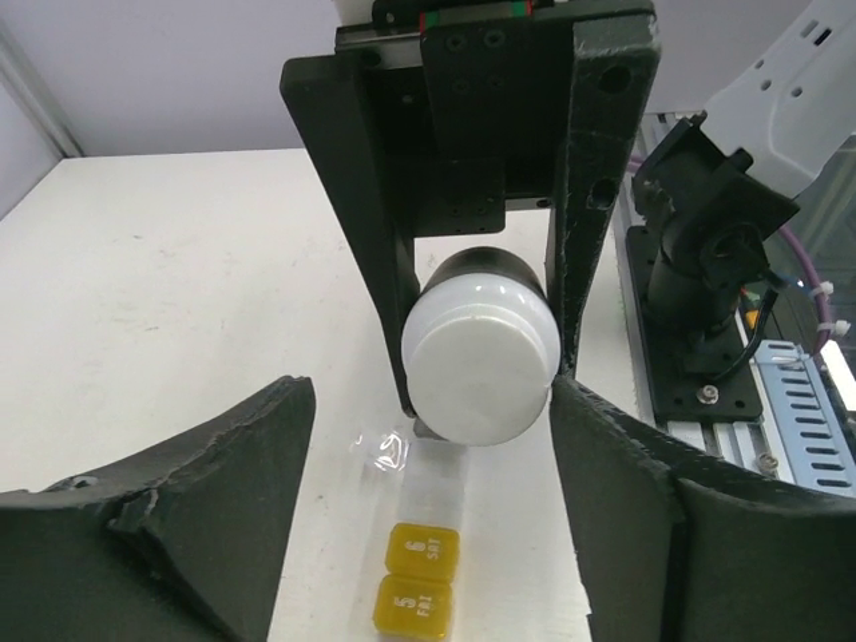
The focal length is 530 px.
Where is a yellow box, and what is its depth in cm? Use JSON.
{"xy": [415, 607], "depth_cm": 28.0}
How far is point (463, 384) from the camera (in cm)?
14.4
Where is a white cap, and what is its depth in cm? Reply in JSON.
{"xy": [479, 340], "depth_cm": 13.9}
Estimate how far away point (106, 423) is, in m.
0.412
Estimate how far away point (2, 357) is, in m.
0.473
